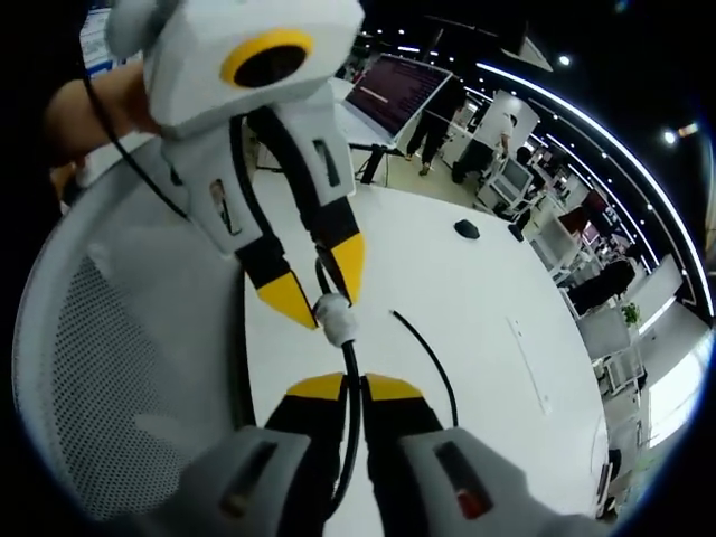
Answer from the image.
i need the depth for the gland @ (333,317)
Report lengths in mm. 128 millimetres.
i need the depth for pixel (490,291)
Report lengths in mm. 536 millimetres.
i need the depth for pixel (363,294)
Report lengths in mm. 391 millimetres.
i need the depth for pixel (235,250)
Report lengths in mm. 98 millimetres.
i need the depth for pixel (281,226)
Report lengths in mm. 422 millimetres.
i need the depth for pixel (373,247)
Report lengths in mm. 474 millimetres.
